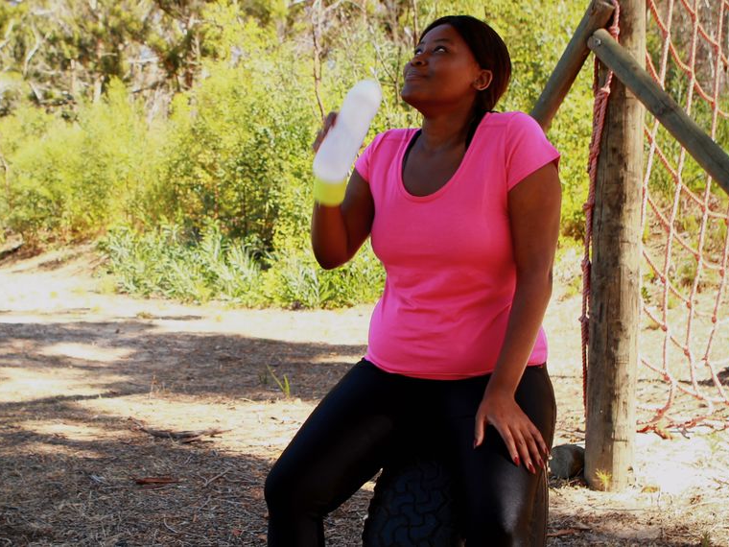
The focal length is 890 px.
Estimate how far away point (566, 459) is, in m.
3.164
